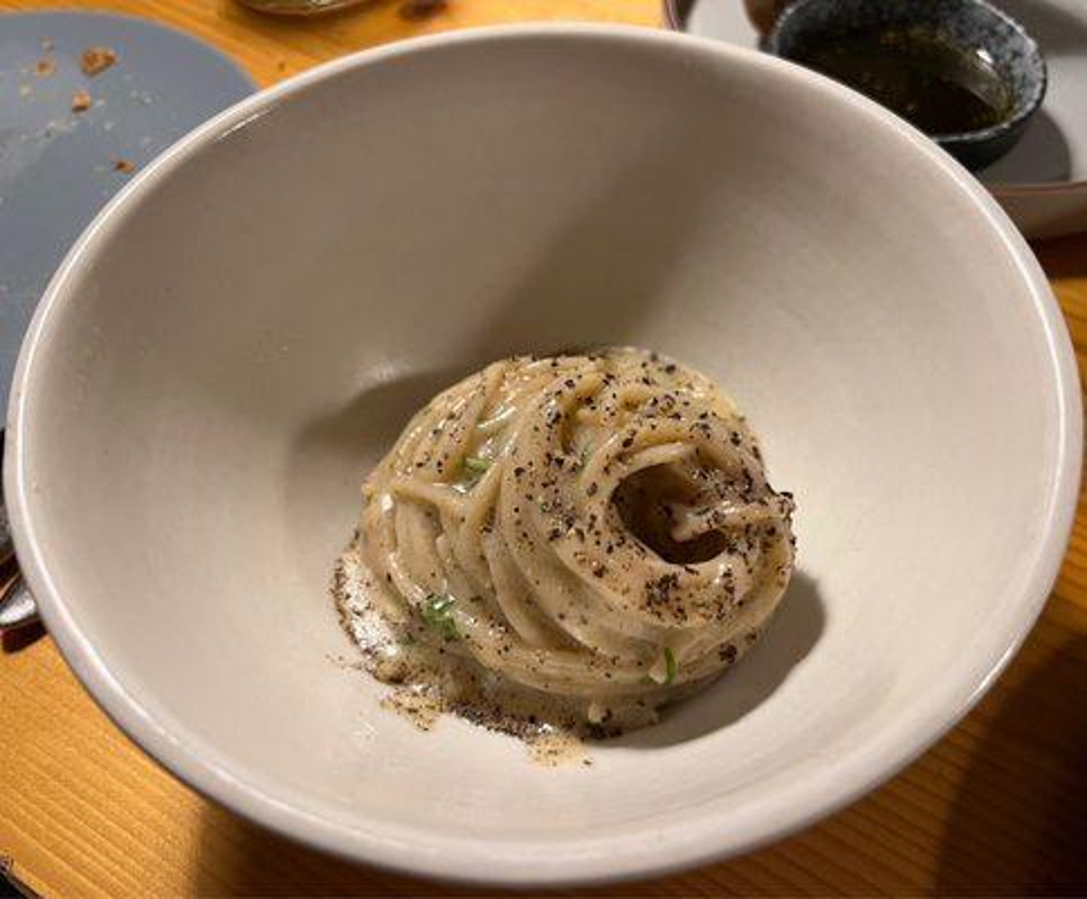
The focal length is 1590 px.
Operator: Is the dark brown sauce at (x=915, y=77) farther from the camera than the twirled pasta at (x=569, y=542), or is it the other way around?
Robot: the dark brown sauce
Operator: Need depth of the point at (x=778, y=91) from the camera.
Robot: 31.7 centimetres
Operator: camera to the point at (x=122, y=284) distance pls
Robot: 30.0 centimetres
